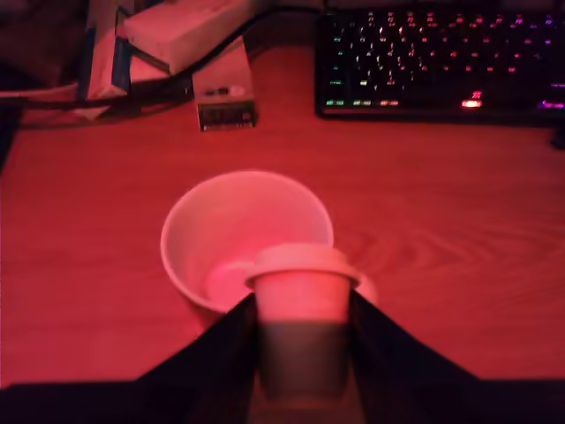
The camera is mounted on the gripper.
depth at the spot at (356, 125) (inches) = 15
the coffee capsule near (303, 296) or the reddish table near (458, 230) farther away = reddish table
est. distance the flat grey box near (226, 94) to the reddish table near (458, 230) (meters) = 0.22
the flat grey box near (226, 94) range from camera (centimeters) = 34
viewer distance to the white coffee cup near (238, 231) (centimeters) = 24
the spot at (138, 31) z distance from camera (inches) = 13
